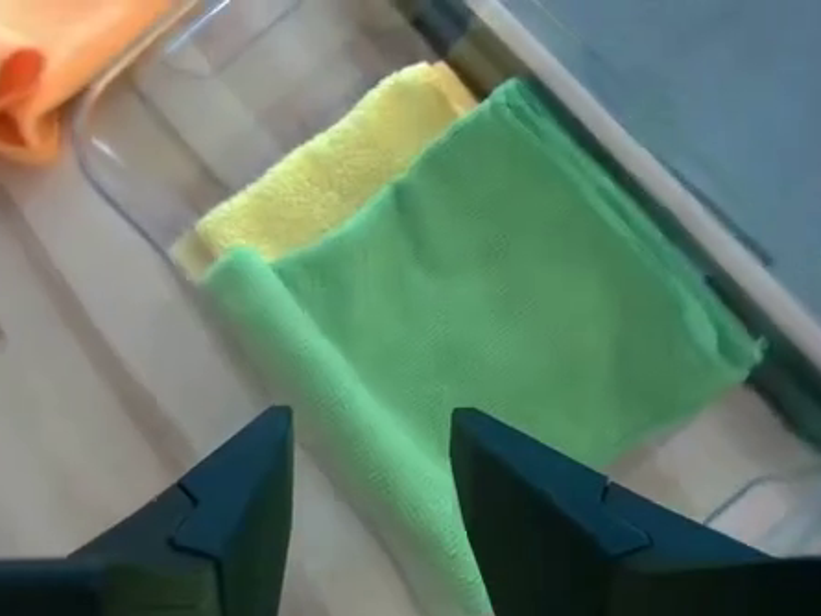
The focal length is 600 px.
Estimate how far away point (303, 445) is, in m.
0.287
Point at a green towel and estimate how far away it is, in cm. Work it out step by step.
Location: (500, 296)
Edges: (367, 205), (599, 465)
Size in pixels = √((599 - 367)² + (465 - 205)²) = 348 px
Actual size ≈ 14.8 cm
Distance = focal length × actual size / size in pixels = 600 × 14.8 / 348 = 25.5 cm
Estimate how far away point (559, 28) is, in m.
0.292
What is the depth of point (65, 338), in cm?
31.3
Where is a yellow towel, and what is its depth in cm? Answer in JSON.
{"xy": [331, 174], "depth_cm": 28.2}
